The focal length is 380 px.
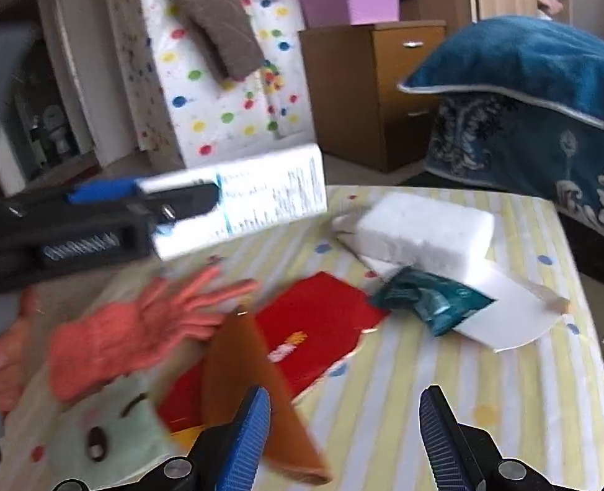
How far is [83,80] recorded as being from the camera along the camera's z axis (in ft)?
7.815

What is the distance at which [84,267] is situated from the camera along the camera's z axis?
0.125 metres

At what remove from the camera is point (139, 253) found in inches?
5.27

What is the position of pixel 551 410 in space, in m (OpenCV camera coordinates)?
(0.142, 0.091, 0.169)

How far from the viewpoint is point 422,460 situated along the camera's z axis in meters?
0.167

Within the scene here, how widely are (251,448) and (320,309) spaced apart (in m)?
0.179

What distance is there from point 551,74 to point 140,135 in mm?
2065

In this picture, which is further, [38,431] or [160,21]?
[160,21]

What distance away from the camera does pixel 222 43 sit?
1161 mm

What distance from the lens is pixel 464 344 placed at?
22.5 cm

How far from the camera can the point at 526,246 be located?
299 millimetres

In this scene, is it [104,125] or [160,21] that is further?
[104,125]

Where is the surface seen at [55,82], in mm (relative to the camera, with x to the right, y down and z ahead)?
(-2850, -1968, 3450)

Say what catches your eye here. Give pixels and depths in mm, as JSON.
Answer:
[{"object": "white foam block", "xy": [426, 233], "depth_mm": 284}, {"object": "white paper sheet", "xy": [506, 314], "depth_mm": 225}, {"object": "orange knitted glove", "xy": [133, 326], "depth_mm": 292}, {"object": "dark teal foil wrapper", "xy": [432, 297], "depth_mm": 234}, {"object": "red flat paper packet", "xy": [319, 326], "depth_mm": 255}]

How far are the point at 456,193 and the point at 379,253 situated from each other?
15.1cm

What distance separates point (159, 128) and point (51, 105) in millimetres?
3498

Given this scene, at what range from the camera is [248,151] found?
156.8 cm

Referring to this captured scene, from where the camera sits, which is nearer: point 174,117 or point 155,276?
point 155,276
